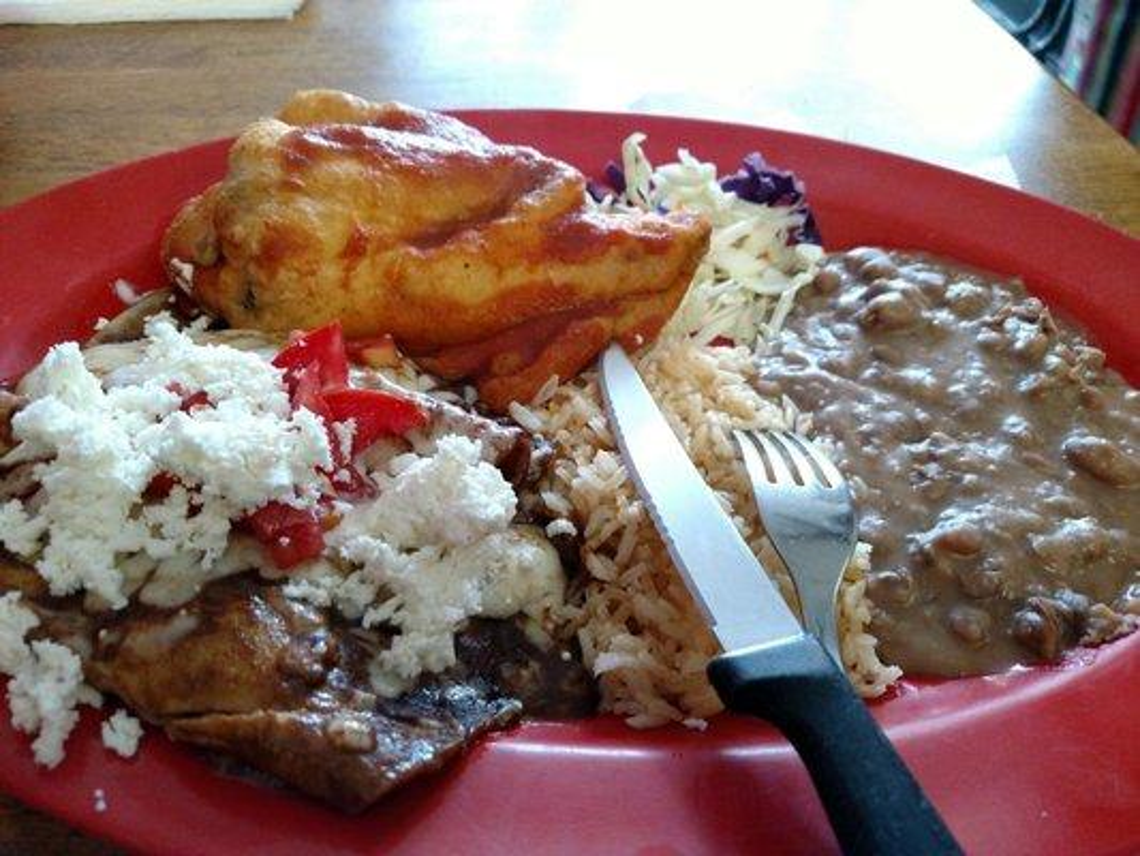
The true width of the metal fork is 22 millimeters.
